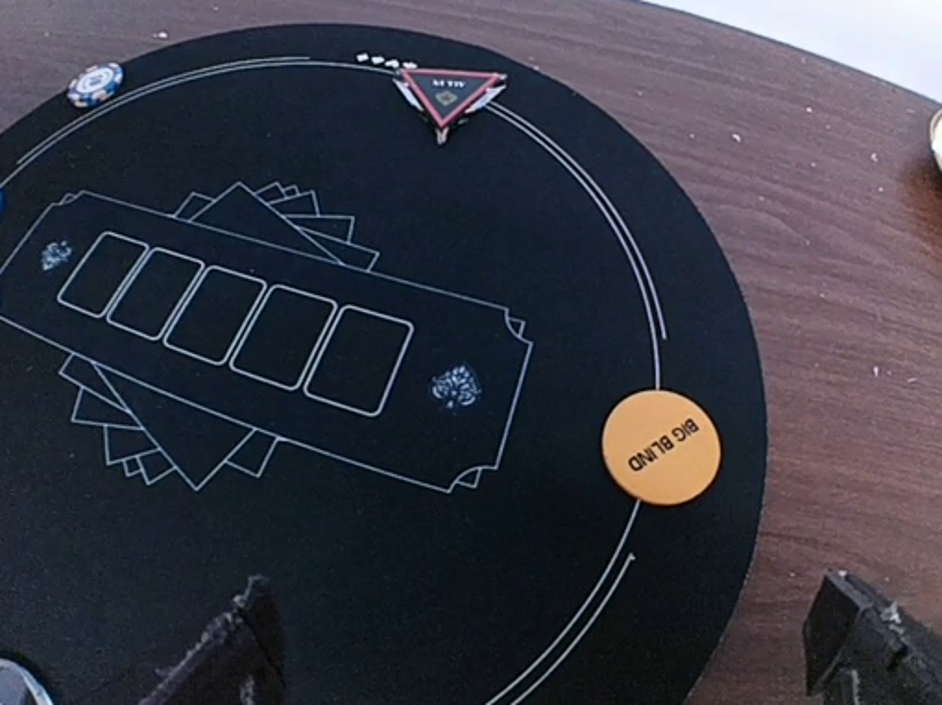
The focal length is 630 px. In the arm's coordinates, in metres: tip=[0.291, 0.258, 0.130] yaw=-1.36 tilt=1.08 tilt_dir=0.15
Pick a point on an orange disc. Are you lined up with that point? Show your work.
Orange disc: pixel (662, 445)
Where the gripper would land if lowered vertically: (511, 667)
Error right in the image: about 0.058 m
Error up in the image: about 0.085 m
Image right, in the arm's axes = (cos(yaw), sin(yaw)) = (cos(-1.36), sin(-1.36)) = (0.209, -0.978)
Image up, in the arm's axes = (-sin(yaw), cos(yaw)) = (0.978, 0.209)
Move = error right * image right + error up * image up = 0.058 * (0.209, -0.978) + 0.085 * (0.978, 0.209) = (0.095, -0.039) m
New position = tip + move = (0.291, 0.258) + (0.095, -0.039) = (0.386, 0.219) m
Length of the move = sqrt(0.095^2 + (-0.039)^2) = 0.103 m
Lined up (within 0.02 m)? 0.103 >= 0.02, so no
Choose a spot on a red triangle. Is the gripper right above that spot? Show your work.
Red triangle: pixel (451, 93)
Where the gripper would land if lowered vertically: (511, 667)
Error right in the image: about -0.042 m
Error up in the image: about 0.287 m
Image right, in the arm's axes = (cos(yaw), sin(yaw)) = (cos(-1.36), sin(-1.36)) = (0.209, -0.978)
Image up, in the arm's axes = (-sin(yaw), cos(yaw)) = (0.978, 0.209)
Move = error right * image right + error up * image up = -0.042 * (0.209, -0.978) + 0.287 * (0.978, 0.209) = (0.272, 0.101) m
New position = tip + move = (0.291, 0.258) + (0.272, 0.101) = (0.563, 0.359) m
Length of the move = sqrt(0.272^2 + 0.101^2) = 0.290 m
Lined up (within 0.02 m)? 0.290 >= 0.02, so no
